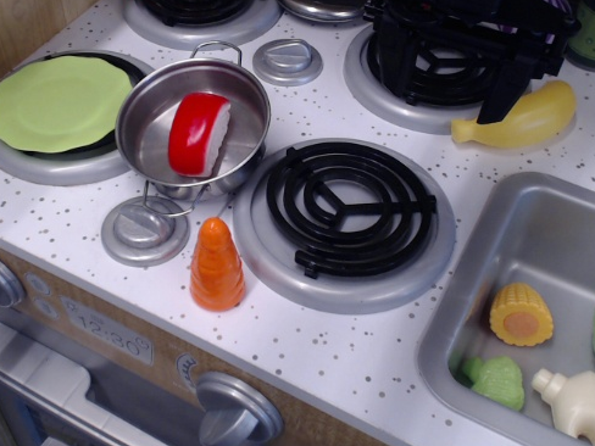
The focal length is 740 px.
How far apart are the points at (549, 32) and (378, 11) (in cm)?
8.1
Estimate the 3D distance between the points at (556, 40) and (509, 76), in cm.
2.7
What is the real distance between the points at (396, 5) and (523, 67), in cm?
6.9
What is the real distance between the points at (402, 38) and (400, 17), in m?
0.013
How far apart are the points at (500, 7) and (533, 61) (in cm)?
3.0
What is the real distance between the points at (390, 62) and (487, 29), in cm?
5.1
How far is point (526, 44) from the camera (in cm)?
35.5
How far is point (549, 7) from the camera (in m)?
0.352
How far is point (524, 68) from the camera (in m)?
0.355
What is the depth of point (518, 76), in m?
0.359
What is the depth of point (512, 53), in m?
0.358
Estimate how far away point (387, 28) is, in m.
0.375
